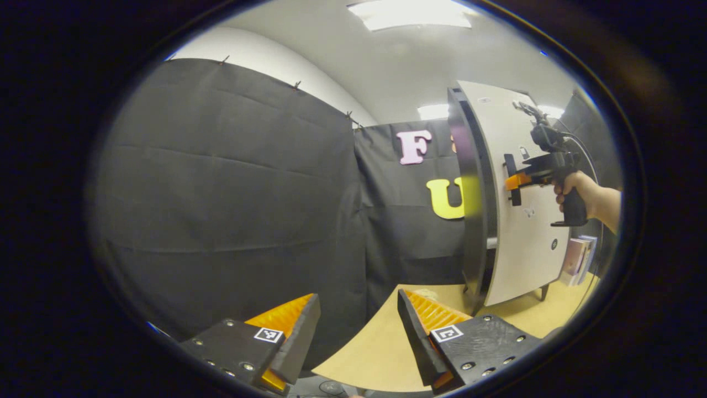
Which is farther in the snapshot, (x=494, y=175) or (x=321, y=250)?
(x=321, y=250)

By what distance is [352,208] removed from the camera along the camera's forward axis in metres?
1.198

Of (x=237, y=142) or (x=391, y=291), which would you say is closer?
(x=237, y=142)

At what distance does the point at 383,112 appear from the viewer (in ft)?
9.543

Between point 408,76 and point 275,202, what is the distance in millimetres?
2547

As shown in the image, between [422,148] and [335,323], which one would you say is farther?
[422,148]

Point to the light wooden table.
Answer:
[386,342]

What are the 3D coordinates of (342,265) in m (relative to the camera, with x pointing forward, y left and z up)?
(0.993, 0.066, -0.435)

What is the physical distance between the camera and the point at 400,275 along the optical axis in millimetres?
1045

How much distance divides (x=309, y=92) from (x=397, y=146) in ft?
3.661

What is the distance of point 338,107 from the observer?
75.25 inches

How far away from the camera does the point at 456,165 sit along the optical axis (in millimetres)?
1151

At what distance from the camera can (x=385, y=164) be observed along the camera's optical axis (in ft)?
4.377

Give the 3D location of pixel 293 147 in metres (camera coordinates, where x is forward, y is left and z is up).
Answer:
(0.876, 0.326, 0.330)

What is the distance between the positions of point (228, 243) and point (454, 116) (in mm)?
1061

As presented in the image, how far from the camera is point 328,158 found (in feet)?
3.610

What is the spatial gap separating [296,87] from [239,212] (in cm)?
100.2

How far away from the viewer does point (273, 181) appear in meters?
0.747
